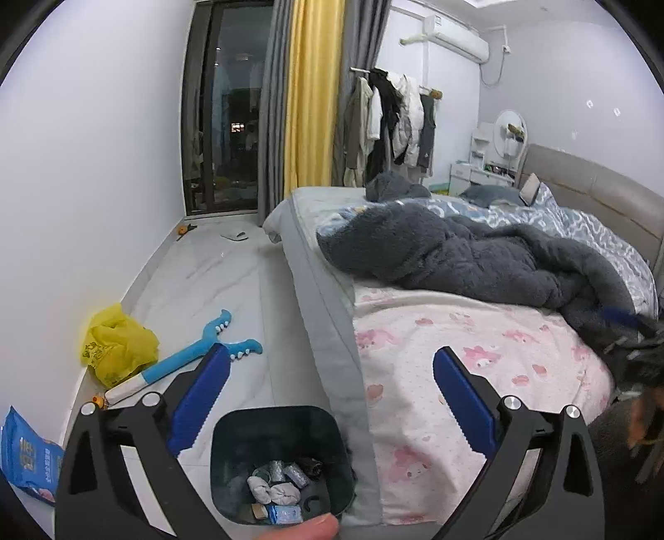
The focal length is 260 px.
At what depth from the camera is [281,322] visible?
104.3cm

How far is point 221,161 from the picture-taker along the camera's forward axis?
206.6cm

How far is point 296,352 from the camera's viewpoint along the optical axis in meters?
0.898

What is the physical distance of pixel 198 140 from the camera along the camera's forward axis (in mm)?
1859

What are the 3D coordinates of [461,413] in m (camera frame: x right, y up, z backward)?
(0.049, -0.052, -0.076)

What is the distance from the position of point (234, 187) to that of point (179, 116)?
90.8cm

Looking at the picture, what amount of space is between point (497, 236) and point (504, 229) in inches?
1.19

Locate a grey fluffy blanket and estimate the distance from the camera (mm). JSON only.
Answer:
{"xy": [457, 257], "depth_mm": 473}

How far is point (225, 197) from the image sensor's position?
225.3 centimetres

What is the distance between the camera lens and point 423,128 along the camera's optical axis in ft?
6.056

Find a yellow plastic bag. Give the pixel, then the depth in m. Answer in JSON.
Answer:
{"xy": [118, 349], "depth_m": 0.616}

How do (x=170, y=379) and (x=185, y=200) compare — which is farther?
(x=185, y=200)

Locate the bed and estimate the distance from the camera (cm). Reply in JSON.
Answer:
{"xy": [328, 332], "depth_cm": 50.4}

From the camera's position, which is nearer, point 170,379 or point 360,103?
point 170,379

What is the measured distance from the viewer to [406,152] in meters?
2.024

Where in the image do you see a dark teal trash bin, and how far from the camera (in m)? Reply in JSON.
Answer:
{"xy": [282, 432], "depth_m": 0.455}

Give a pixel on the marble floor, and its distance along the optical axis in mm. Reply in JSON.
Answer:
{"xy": [216, 290], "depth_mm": 1208}

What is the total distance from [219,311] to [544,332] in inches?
45.66

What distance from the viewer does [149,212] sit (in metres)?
1.282

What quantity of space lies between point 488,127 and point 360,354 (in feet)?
9.462

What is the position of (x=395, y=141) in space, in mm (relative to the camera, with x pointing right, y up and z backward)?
(573, 1178, -1975)

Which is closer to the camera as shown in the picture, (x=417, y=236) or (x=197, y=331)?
(x=417, y=236)

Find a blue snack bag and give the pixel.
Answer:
(27, 453)
